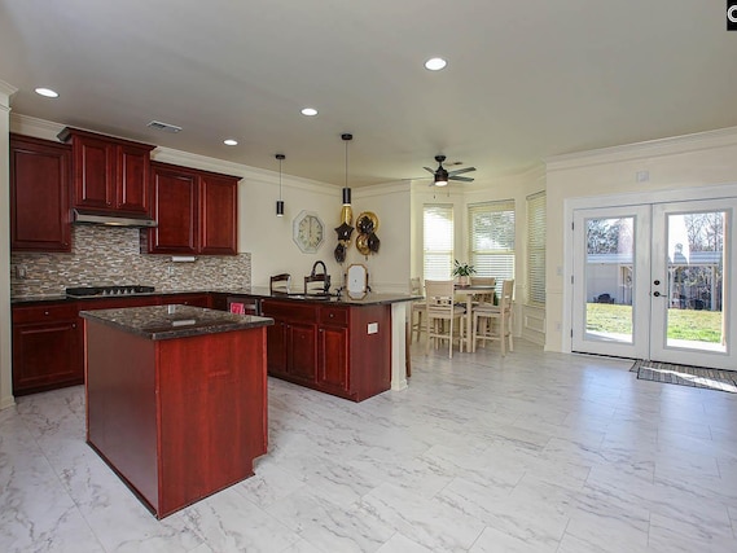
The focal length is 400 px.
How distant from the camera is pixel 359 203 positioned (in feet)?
25.3

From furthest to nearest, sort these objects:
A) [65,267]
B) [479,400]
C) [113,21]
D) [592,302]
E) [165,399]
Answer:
[592,302] → [65,267] → [479,400] → [113,21] → [165,399]

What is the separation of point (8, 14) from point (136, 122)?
1797mm

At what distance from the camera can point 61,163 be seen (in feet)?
13.4

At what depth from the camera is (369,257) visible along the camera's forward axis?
7.58 m

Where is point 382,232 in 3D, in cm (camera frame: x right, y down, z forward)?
(26, -81, 735)

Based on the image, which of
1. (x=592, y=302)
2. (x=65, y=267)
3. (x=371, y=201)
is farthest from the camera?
(x=371, y=201)

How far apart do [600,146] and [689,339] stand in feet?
8.44

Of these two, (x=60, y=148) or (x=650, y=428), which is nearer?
(x=650, y=428)

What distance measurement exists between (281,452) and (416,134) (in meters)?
3.57

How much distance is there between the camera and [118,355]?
2267 millimetres

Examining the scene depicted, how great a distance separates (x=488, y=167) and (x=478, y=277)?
6.19 ft

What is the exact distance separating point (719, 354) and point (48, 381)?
7.16 meters

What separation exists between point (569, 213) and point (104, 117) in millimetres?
5680

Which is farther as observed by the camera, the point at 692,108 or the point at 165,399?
the point at 692,108

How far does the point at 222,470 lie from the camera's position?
7.23 ft

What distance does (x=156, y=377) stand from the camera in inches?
75.7

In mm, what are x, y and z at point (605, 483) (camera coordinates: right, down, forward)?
(1350, 1179, 2259)

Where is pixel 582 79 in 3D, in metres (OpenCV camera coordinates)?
(1.73, -1.59, 3.21)

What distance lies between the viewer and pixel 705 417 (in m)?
3.19

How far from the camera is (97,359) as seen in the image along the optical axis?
2.53 m

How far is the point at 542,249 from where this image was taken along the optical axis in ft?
20.1

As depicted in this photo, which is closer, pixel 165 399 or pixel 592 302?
pixel 165 399
